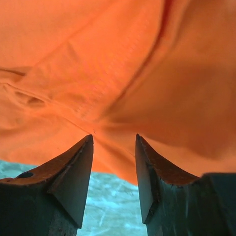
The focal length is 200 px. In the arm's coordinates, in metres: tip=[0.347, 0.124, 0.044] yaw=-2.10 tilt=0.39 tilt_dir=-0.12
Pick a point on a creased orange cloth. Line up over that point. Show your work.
Creased orange cloth: at (107, 56)
Spot straight below the gripper: (118, 124)
Offset right in the picture ≈ -0.009 m
Offset up in the picture ≈ 0.056 m
Picture right, in the arm's axes = (cos(yaw), sin(yaw)) = (cos(-2.10), sin(-2.10)) = (-0.505, -0.863)
Picture up, in the arm's axes = (-sin(yaw), cos(yaw)) = (0.863, -0.505)
Move = offset right × picture right + offset up × picture up = -0.009 × (-0.505, -0.863) + 0.056 × (0.863, -0.505) = (0.053, -0.021) m
Goal = tip + move = (0.347, 0.124) + (0.053, -0.021) = (0.400, 0.103) m
Distance to move = √(0.053² + (-0.021)²) = 0.057 m
Lined up already (within 0.02 m)? 0.057 ≥ 0.02, so no
